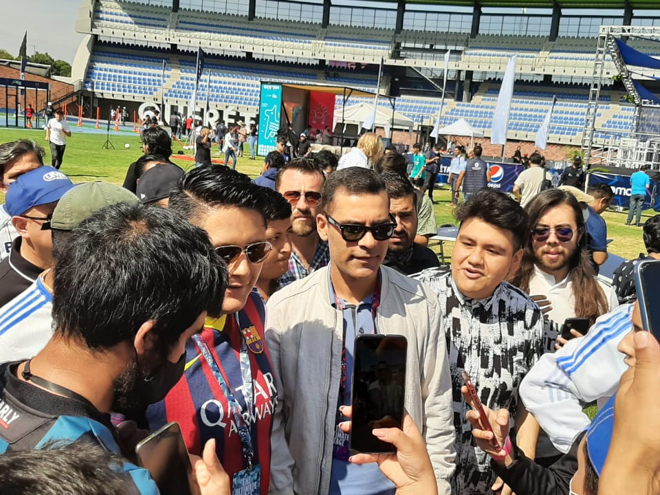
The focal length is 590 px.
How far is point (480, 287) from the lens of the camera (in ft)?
8.74

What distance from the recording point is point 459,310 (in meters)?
2.72

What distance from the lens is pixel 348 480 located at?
2137mm

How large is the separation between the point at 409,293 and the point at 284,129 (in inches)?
942

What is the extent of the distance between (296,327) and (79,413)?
3.45ft

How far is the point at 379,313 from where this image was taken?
90.7 inches

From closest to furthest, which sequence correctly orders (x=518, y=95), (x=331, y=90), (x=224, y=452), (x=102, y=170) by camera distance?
1. (x=224, y=452)
2. (x=102, y=170)
3. (x=331, y=90)
4. (x=518, y=95)

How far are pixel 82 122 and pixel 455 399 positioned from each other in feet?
144

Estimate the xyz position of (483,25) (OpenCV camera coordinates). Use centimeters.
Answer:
(1277, -1847, 4784)

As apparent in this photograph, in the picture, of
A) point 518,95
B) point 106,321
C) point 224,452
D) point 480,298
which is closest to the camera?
point 106,321

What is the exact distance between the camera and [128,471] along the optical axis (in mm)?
1051

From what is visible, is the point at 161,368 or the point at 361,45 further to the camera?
the point at 361,45

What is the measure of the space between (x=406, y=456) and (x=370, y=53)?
163 ft

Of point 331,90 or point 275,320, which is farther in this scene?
point 331,90

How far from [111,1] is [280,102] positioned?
113 feet

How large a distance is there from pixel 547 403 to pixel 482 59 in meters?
47.1

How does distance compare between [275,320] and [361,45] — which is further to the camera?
[361,45]

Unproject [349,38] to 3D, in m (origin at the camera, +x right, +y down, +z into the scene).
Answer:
(1.72, -17.95, 50.34)

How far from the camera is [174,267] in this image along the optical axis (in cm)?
137

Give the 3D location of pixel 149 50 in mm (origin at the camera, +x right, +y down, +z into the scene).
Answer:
(-15325, -16811, 51091)

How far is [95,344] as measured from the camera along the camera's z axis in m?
1.33

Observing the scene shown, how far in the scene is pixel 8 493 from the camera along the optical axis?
828 mm

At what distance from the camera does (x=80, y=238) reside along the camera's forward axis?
1396mm
